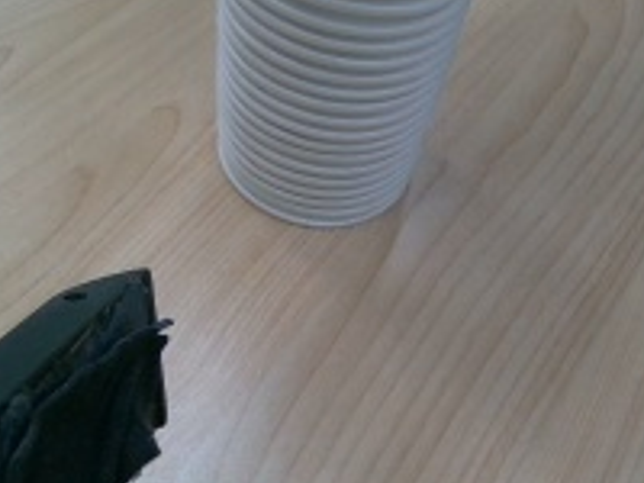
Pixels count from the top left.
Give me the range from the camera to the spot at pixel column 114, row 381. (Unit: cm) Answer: 8.0
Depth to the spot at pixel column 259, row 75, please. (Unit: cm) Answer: 20.3
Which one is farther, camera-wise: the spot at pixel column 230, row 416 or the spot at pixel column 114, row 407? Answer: spot at pixel column 230, row 416
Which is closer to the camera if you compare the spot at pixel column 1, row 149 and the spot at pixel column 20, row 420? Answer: spot at pixel column 20, row 420
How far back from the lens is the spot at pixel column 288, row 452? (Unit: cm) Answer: 19.6
